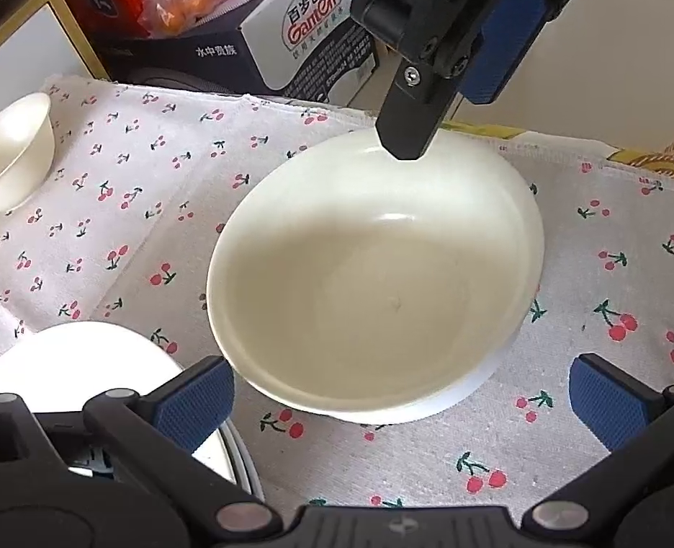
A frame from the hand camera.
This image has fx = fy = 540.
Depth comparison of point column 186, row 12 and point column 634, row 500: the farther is point column 186, row 12.
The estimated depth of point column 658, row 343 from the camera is 166 mm.
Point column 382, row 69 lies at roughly 831 mm from the camera.
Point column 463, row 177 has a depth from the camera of 162 mm.
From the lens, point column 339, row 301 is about 164 mm away.
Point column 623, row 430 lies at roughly 101 mm from the camera.
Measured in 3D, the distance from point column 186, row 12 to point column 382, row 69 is 354 mm.
